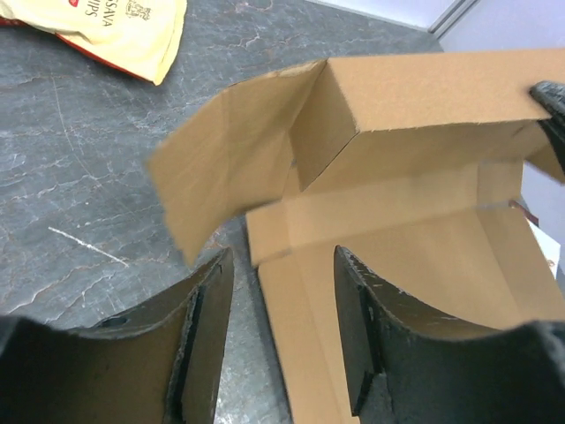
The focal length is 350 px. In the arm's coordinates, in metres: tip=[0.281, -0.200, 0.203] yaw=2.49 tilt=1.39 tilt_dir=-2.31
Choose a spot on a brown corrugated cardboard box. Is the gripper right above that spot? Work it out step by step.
Brown corrugated cardboard box: pixel (418, 124)
Where the gripper would land: (188, 330)
Error right in the picture ≈ 0.068 m
Error up in the picture ≈ 0.079 m
Picture right, in the arm's axes = (cos(yaw), sin(yaw)) = (cos(2.49), sin(2.49)) = (-0.795, 0.606)
Picture up, in the arm's axes = (-sin(yaw), cos(yaw)) = (-0.606, -0.795)
Move = error right × picture right + error up × picture up = 0.068 × (-0.795, 0.606) + 0.079 × (-0.606, -0.795) = (-0.102, -0.022) m
New position = tip + move = (0.281, -0.200) + (-0.102, -0.022) = (0.179, -0.222) m
Length of the move = √((-0.102)² + (-0.022)²) = 0.104 m
Lined up (within 0.02 m)? 0.104 ≥ 0.02, so no
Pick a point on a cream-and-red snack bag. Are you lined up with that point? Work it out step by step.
Cream-and-red snack bag: pixel (132, 35)
Where the gripper would land: (188, 330)
Error right in the picture ≈ -0.104 m
Error up in the picture ≈ 0.284 m
Picture right, in the arm's axes = (cos(yaw), sin(yaw)) = (cos(2.49), sin(2.49)) = (-0.795, 0.606)
Picture up, in the arm's axes = (-sin(yaw), cos(yaw)) = (-0.606, -0.795)
Move = error right × picture right + error up × picture up = -0.104 × (-0.795, 0.606) + 0.284 × (-0.606, -0.795) = (-0.089, -0.289) m
New position = tip + move = (0.281, -0.200) + (-0.089, -0.289) = (0.192, -0.489) m
Length of the move = √((-0.089)² + (-0.289)²) = 0.302 m
Lined up (within 0.02 m)? 0.302 ≥ 0.02, so no
